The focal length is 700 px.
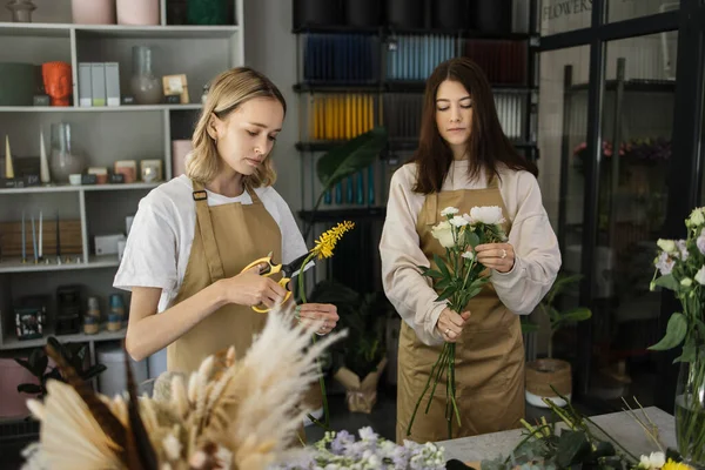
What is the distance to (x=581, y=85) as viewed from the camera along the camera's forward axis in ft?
12.8

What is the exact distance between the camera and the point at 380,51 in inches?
157

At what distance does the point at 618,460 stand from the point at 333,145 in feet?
9.59

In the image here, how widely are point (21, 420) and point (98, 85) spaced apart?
177 centimetres

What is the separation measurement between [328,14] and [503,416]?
260 centimetres

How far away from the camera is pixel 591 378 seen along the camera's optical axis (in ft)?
12.9

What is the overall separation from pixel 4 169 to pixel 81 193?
523 mm

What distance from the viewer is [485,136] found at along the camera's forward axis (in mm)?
2068

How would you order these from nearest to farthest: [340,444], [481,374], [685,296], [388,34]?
[340,444] → [685,296] → [481,374] → [388,34]

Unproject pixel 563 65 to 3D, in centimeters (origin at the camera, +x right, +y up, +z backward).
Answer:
(122, 98, -405)

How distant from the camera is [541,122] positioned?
4.27 m

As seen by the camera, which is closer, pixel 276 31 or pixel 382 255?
pixel 382 255

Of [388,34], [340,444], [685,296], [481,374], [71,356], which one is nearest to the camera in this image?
[340,444]

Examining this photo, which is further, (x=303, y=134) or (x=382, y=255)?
(x=303, y=134)

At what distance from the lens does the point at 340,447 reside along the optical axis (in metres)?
1.02

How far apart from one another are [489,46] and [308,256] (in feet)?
10.00

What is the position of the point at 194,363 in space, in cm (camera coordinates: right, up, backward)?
(-37, -30, -163)

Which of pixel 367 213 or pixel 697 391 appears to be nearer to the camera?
pixel 697 391

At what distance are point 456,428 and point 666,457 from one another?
749mm

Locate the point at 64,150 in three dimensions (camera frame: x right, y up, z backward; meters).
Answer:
(-1.50, 0.44, -3.66)

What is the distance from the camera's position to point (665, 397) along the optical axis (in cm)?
315

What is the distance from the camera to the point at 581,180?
395 cm

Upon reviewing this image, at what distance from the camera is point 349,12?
155 inches
